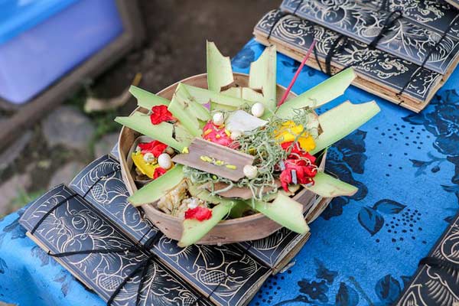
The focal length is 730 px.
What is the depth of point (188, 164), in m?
0.66
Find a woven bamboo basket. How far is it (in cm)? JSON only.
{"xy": [225, 226], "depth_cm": 64.9}
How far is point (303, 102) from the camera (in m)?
0.71
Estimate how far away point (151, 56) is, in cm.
148.0
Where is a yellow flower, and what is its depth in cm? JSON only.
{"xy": [293, 134], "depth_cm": 67.0}
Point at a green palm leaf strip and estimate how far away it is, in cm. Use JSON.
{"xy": [318, 94], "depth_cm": 70.8}
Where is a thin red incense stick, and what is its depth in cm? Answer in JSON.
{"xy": [297, 73], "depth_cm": 72.2}
